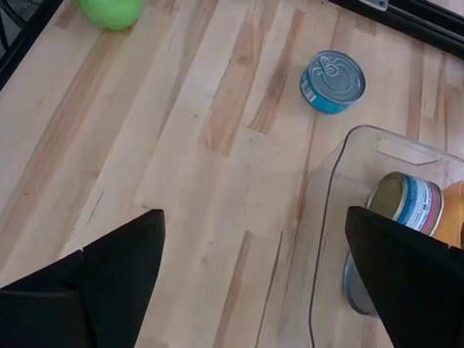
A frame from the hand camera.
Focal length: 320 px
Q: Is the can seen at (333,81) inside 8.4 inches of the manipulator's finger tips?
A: No
